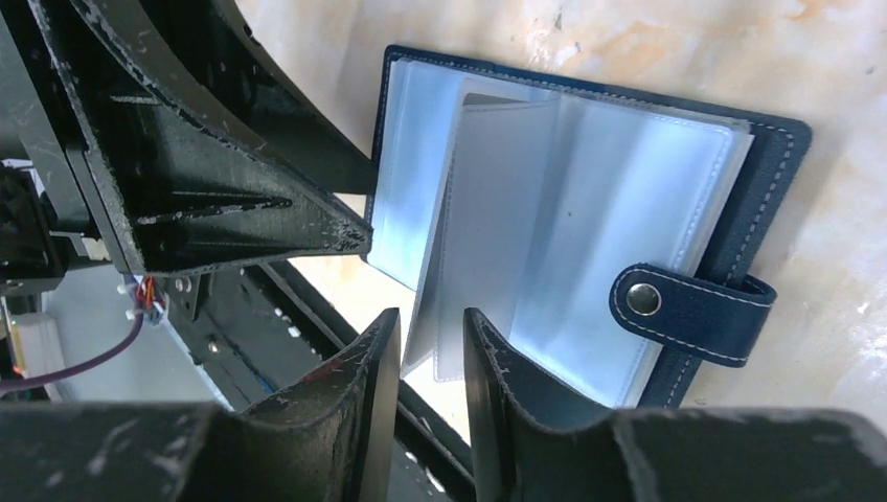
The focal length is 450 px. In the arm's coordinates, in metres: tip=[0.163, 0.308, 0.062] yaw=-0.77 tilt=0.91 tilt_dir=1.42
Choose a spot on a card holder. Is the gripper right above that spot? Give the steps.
Card holder: pixel (697, 339)
Going straight down, the gripper lands at: (504, 288)
Gap right in the picture ≈ 0.074 m
Gap up in the picture ≈ 0.002 m
Picture right, in the arm's axes = (cos(yaw), sin(yaw)) = (cos(-0.77), sin(-0.77)) = (0.718, -0.696)
Picture up, in the arm's axes = (-sin(yaw), cos(yaw)) = (0.696, 0.718)
Move = gap right × picture right + gap up × picture up = 0.074 × (0.718, -0.696) + 0.002 × (0.696, 0.718) = (0.055, -0.050) m
Goal = tip + move = (0.163, 0.308) + (0.055, -0.050) = (0.218, 0.258) m
Distance to move = √(0.055² + (-0.050)²) = 0.074 m
Lined up (within 0.02 m)? 0.074 ≥ 0.02, so no
